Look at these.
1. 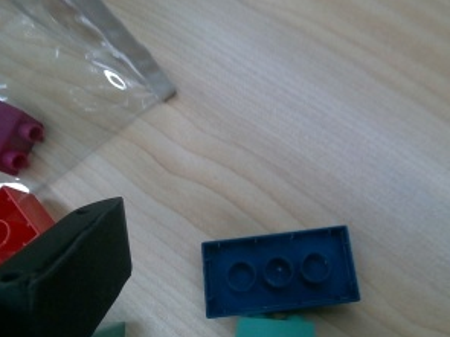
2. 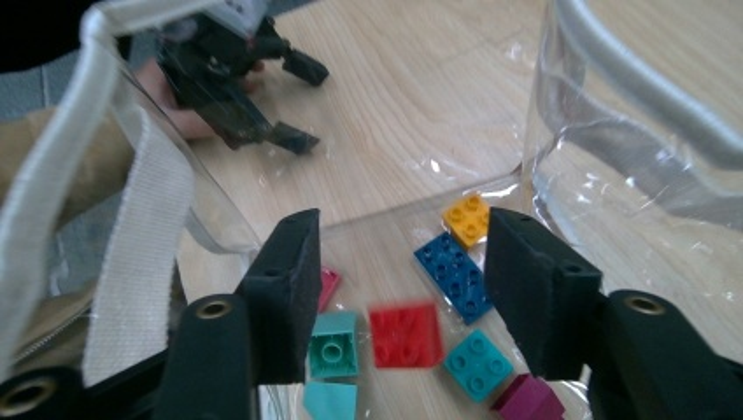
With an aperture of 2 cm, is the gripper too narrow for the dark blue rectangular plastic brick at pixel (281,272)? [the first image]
Yes
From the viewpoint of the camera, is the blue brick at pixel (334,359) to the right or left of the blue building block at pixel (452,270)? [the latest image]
Left
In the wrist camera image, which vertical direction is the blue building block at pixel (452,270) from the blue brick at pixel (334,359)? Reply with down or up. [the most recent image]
Up
